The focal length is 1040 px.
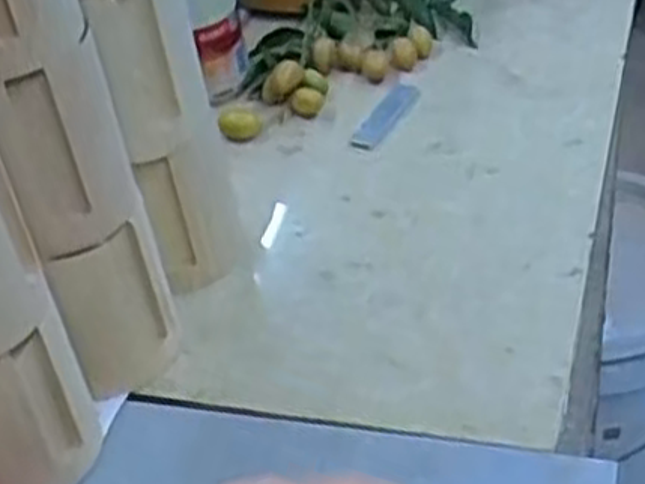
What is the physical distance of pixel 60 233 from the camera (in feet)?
1.652

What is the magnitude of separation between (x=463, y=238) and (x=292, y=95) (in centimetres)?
19.8

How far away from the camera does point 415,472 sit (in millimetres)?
506

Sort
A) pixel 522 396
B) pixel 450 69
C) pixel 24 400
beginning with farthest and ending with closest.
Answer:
1. pixel 450 69
2. pixel 522 396
3. pixel 24 400

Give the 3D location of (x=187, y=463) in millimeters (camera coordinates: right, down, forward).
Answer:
(-68, 112, 532)

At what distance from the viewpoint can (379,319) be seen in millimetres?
588

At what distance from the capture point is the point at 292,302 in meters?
0.611

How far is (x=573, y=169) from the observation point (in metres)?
0.662

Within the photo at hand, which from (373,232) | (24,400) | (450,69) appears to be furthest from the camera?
(450,69)

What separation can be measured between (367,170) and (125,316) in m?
0.212

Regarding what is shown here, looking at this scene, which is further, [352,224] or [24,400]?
[352,224]

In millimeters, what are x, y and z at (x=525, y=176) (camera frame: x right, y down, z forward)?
(130, -42, 662)

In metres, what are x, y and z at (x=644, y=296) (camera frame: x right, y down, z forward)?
(0.311, 0.053, 1.002)

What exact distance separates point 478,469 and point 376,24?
418 mm

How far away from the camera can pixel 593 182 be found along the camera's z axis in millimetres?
655

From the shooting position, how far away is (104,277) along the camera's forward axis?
52.8 cm

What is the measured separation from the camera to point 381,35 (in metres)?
0.799

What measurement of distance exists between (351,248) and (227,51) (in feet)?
0.695

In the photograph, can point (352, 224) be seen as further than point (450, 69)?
No

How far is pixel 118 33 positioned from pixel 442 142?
0.857 ft

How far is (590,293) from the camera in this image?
0.595m

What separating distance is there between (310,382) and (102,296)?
0.118 meters
